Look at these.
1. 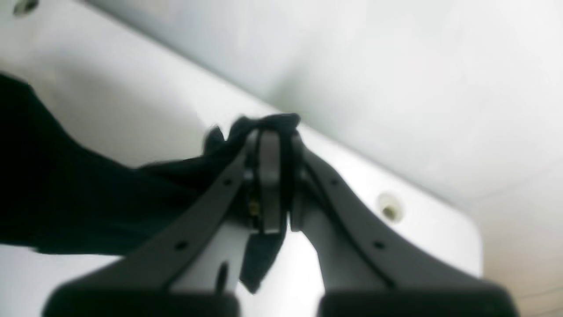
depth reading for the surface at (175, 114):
46 cm
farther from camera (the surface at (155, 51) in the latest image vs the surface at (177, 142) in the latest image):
The surface at (155, 51) in the latest image
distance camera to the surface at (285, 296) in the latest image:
39 cm
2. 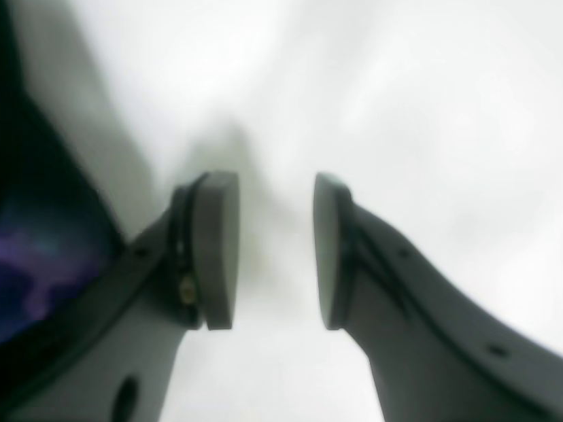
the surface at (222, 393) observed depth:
16 cm
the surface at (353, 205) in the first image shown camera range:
7 cm
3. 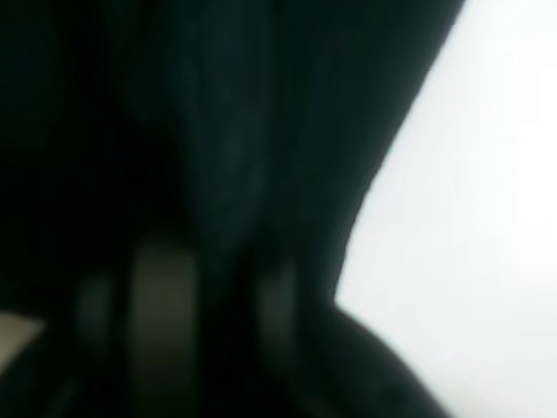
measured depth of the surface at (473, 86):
13 cm
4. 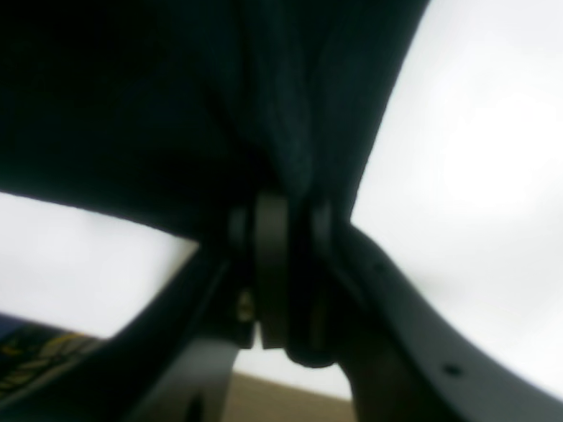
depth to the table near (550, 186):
13 cm
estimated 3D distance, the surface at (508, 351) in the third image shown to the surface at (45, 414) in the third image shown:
9 cm
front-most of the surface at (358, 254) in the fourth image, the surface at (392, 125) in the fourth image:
The surface at (358, 254) in the fourth image
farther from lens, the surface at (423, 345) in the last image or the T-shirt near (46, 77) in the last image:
The T-shirt near (46, 77) in the last image
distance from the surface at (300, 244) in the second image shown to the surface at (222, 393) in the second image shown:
7 cm
